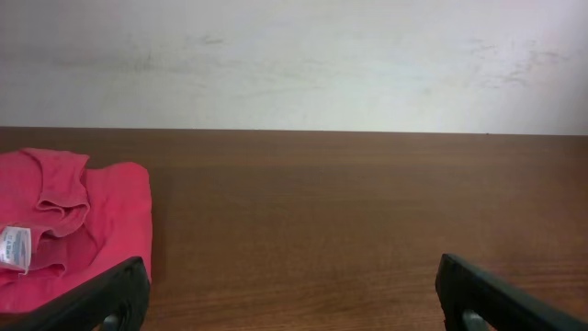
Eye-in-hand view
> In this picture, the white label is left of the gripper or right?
Left
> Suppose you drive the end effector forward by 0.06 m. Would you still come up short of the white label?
Yes
